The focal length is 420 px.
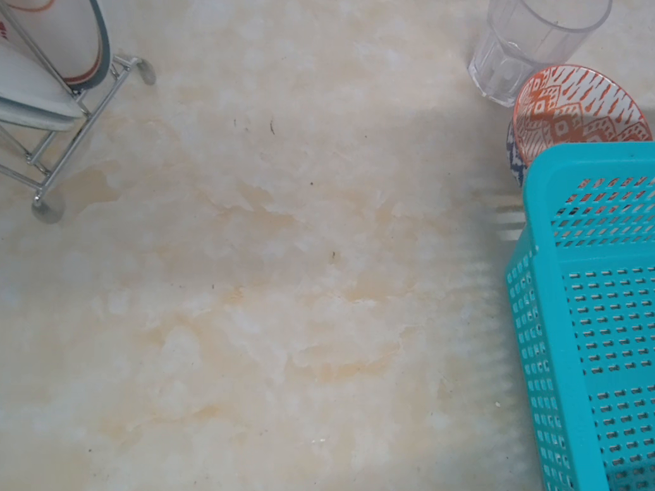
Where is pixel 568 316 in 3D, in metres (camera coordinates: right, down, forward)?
(0.123, 0.034, 0.205)

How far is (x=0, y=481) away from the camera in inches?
9.88

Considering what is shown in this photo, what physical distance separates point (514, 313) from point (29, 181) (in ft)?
1.12

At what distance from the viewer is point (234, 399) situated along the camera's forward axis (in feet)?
0.90

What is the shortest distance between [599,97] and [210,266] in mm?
315

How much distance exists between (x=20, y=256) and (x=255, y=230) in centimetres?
14.6

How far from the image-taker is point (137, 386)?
272 millimetres

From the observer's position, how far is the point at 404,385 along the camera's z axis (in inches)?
11.29

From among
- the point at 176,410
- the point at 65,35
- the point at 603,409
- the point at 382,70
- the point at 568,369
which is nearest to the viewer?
the point at 568,369

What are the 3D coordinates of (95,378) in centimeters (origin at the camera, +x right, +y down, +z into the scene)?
(-14.1, 7.8, 27.2)

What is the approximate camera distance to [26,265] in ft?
0.95

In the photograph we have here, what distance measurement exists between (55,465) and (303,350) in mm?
155

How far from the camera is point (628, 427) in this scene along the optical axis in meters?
0.29

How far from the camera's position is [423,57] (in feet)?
1.23

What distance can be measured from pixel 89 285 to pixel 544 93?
351 millimetres

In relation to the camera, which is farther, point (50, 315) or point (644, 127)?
point (644, 127)

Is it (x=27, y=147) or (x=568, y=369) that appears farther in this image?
(x=27, y=147)

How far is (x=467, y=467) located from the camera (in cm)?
27.4

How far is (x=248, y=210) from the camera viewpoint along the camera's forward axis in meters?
0.32

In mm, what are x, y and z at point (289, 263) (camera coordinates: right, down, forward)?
(-25, 13, 306)

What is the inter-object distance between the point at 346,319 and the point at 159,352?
0.404 feet

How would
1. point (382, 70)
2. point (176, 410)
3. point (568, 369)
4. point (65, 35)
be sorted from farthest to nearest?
point (382, 70), point (176, 410), point (65, 35), point (568, 369)

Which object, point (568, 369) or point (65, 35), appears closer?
point (568, 369)
